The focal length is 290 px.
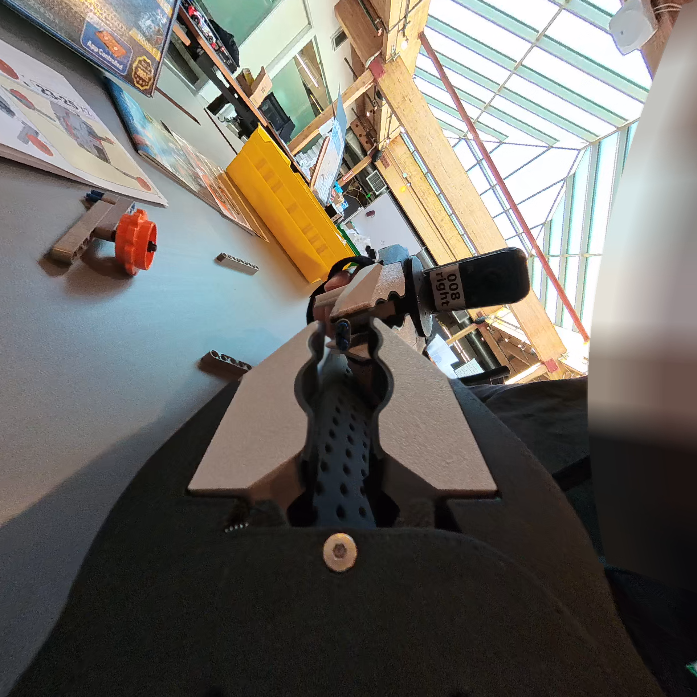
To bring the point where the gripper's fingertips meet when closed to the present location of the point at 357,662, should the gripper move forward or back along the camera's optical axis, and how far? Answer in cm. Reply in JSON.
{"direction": "back", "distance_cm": 11.4}

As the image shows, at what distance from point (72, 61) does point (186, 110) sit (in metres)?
0.339

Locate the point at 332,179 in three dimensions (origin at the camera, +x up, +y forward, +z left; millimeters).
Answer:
(878, 1522, 82)

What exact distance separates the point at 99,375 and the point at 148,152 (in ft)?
0.945

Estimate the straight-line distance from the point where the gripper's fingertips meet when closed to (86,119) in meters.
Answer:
0.297

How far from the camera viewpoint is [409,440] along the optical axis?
2.93 inches

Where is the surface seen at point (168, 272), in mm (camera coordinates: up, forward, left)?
(59, 226, 139)

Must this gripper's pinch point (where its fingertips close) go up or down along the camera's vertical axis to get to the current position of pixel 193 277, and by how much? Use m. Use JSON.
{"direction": "up", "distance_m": 0.046}

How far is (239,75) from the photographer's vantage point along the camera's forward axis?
8.318ft

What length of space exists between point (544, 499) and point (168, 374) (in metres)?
0.182

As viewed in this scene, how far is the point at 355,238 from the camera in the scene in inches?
74.87

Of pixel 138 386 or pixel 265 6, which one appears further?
pixel 265 6

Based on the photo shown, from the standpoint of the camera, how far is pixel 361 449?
11.30 inches

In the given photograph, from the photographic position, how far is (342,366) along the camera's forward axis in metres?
0.398

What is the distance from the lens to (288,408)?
0.084 m

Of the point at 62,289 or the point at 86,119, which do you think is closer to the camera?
the point at 62,289

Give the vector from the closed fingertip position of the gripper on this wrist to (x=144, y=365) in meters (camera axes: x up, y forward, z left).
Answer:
(-0.023, 0.007, 0.111)

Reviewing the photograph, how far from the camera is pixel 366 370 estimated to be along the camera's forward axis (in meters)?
0.385

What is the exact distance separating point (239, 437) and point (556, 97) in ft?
24.132

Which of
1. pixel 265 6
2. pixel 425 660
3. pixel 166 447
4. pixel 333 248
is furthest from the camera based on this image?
pixel 265 6

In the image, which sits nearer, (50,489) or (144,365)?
(50,489)

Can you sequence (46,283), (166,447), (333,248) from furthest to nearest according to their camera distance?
(333,248) → (46,283) → (166,447)

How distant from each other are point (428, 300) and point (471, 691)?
0.266 metres

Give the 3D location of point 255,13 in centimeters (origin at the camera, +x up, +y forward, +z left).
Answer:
(498.1, 435.4, 138.7)

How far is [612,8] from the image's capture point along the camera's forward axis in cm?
345.5

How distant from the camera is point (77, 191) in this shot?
0.193m

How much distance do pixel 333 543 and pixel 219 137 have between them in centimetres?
89.0
